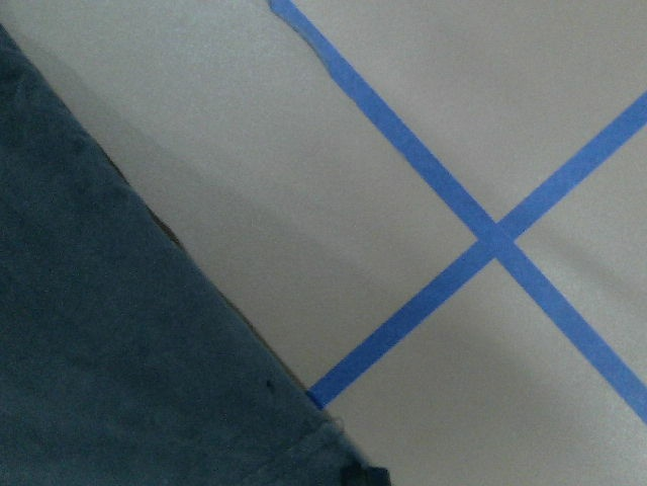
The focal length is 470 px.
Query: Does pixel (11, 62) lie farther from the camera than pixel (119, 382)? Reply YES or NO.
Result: YES.
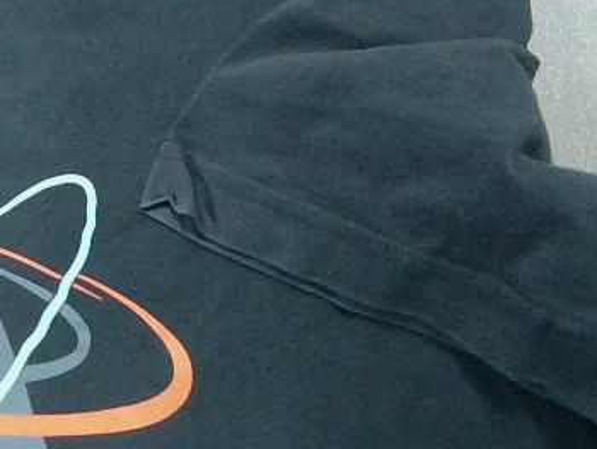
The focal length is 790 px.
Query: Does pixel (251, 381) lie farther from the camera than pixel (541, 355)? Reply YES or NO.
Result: YES.
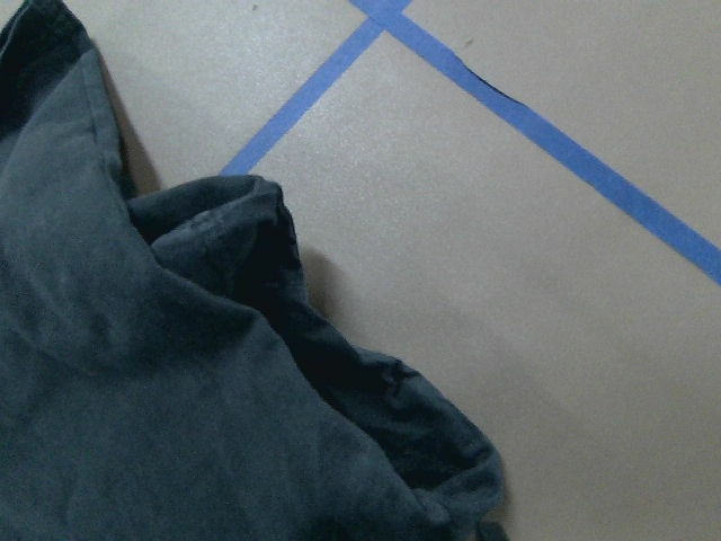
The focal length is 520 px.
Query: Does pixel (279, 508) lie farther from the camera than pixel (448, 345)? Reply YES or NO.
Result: NO.
